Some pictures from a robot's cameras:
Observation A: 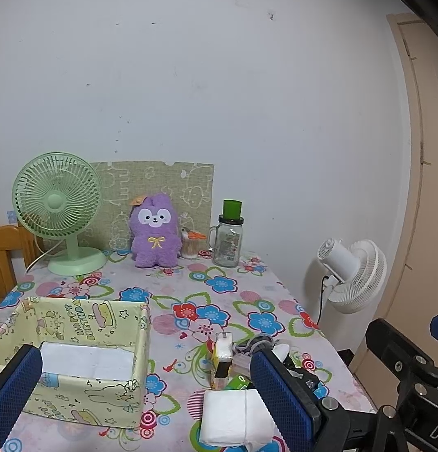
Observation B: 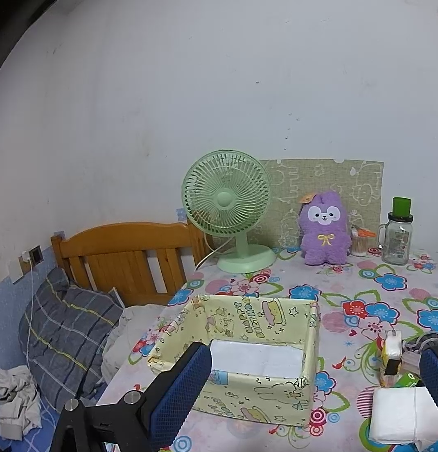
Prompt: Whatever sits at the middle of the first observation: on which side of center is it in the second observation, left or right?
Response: right

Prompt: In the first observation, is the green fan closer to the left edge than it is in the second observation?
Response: yes

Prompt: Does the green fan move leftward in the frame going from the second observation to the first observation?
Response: yes

